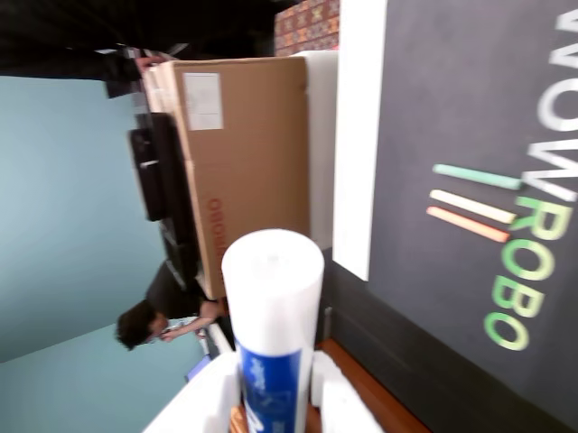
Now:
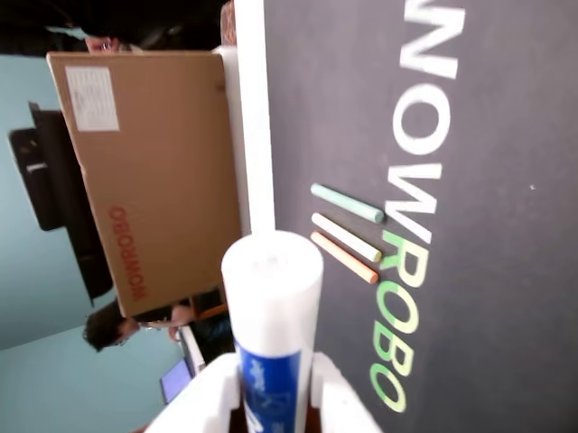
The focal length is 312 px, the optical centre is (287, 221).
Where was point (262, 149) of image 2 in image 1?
[363, 139]
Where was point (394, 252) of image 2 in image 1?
[529, 213]
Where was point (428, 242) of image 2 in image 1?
[573, 201]
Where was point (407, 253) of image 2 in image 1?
[545, 213]
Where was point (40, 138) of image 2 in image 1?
[153, 137]
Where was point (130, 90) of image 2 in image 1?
[232, 92]
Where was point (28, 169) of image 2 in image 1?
[142, 165]
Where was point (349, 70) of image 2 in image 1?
[489, 68]
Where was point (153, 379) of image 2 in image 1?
[178, 376]
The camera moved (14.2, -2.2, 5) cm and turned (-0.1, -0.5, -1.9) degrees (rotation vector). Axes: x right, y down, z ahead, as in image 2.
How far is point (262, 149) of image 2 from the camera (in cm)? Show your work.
Same point in image 1: (363, 139)
Lens distortion: small
Corrected for the turn = (363, 139) rotated by (0.1, 0.5, 1.9) degrees = (369, 141)
Disparity in x = 369 - 262 = 107 px
Pixels from centre = 369 - 287 = 82 px
Depth = (focal length · move right - pixels from centre · move ahead) / disparity = (312 · 14.2 - 82 · 5) / 107 = (4430.4 - 410) / 107 = 4020.4 / 107 = 37.6 cm
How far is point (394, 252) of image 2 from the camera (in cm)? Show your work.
Same point in image 1: (529, 213)
Lens distortion: small
Corrected for the turn = (529, 213) rotated by (0.1, 0.5, 1.9) degrees = (534, 221)
Disparity in x = 534 - 394 = 140 px
Pixels from centre = 534 - 287 = 247 px
Depth = (focal length · move right - pixels from centre · move ahead) / disparity = (312 · 14.2 - 247 · 5) / 140 = (4430.4 - 1235) / 140 = 3195.4 / 140 = 22.8 cm
